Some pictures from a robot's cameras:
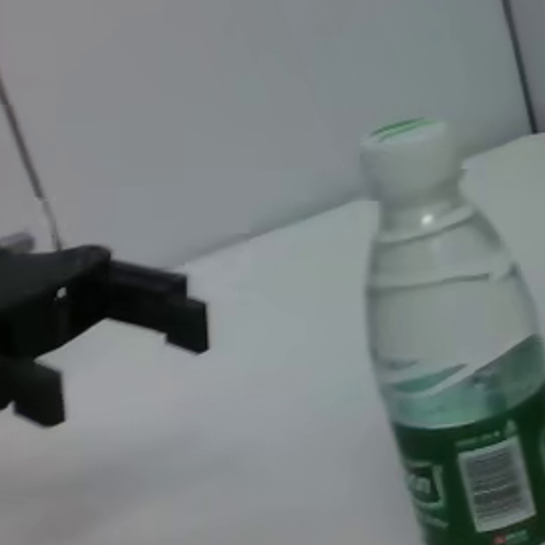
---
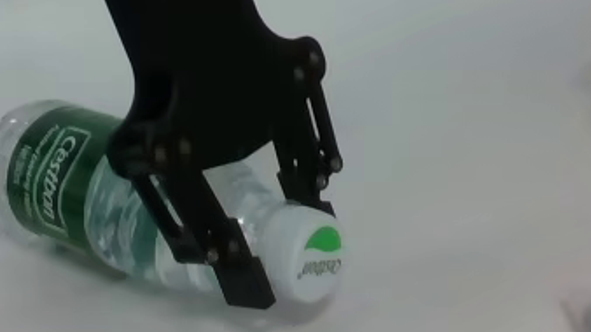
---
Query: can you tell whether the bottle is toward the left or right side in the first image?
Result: Right.
